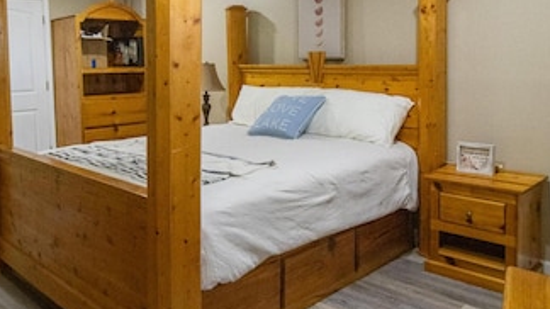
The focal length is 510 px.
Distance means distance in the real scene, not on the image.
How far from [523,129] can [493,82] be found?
0.35 metres

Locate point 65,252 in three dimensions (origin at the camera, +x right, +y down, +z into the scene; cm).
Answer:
(-104, 48, 257)

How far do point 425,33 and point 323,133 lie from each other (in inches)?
38.1

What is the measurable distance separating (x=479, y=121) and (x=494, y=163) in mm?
287

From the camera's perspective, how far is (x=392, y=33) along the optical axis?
11.9ft

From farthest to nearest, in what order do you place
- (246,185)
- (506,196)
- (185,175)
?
(506,196), (246,185), (185,175)

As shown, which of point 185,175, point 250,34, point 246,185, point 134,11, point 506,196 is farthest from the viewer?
point 134,11

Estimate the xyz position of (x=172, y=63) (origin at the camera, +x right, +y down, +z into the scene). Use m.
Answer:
(-0.35, -0.31, 1.70)

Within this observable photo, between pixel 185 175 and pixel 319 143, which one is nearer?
pixel 185 175

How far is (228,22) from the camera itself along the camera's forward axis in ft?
14.6

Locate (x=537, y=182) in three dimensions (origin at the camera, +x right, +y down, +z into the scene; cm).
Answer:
(151, 15, 295)

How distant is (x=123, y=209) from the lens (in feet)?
6.96

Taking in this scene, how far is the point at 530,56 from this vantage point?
3.03 m

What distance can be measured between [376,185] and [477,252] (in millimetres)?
833

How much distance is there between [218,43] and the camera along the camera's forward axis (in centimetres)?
496

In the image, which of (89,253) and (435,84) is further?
(435,84)

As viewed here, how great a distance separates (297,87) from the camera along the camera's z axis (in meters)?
4.07

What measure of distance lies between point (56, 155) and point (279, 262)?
56.9 inches

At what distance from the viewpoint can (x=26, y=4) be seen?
522 centimetres

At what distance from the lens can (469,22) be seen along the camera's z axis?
3.23 metres

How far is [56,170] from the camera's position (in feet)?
8.32

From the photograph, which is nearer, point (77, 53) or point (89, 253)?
point (89, 253)

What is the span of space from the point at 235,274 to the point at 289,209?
0.43m
